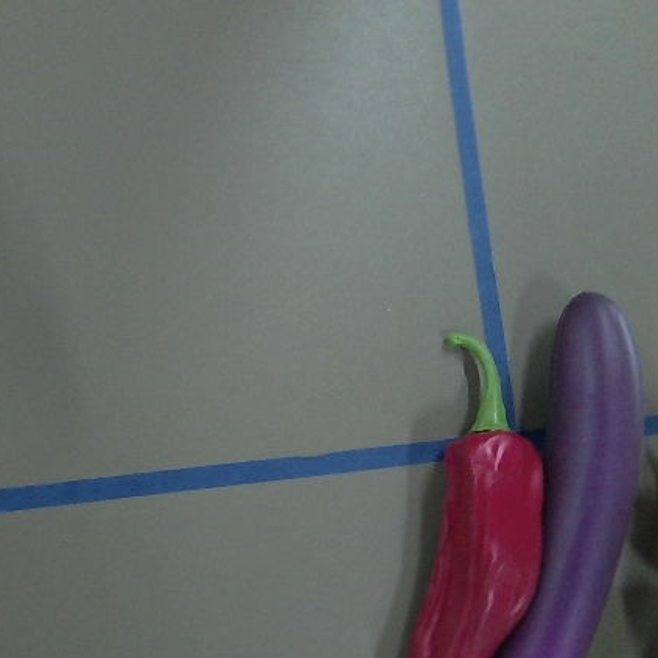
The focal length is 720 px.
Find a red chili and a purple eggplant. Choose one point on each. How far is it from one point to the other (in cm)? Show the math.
Red chili: pixel (486, 574), depth ≈ 30.6 cm
Purple eggplant: pixel (593, 458), depth ≈ 31.4 cm
Offset across the image ≈ 6.9 cm
Depth offset = 31.4 - 30.6 = 0.8 cm
Total distance = sqrt(offset across the image^2 + depth offset^2) = sqrt(6.9^2 + 0.8^2) = 6.9 cm
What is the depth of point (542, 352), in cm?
34.9
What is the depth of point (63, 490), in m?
0.311
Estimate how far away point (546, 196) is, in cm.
35.6
